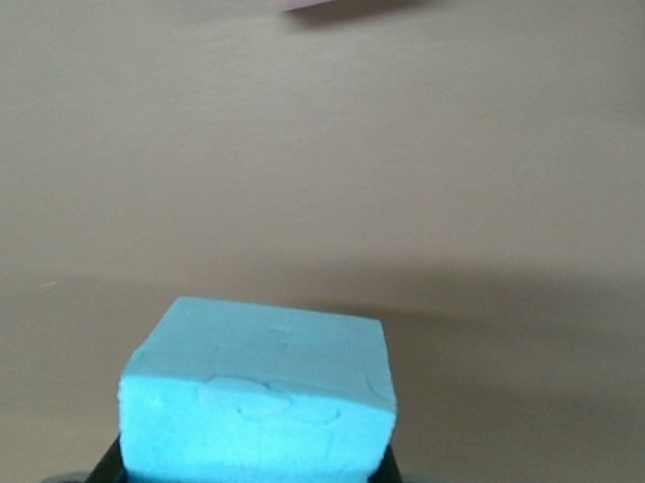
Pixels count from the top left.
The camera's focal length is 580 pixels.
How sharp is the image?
Somewhat soft and slightly blurry
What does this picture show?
A light blue block sits between dark gripper fingers in front of a plain brownish surface, with the edge of something pink just visible at the top.
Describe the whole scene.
A light blue block with faint curved marks on its face is at the bottom of the view, with dark gripper parts on either side of it. Behind it is a mostly bare, brownish-tan surface with soft shadows. A small bit of something pale pink pokes in at the top edge.
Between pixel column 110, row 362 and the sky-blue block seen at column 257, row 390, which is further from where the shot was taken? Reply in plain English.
Looks like pixel column 110, row 362.
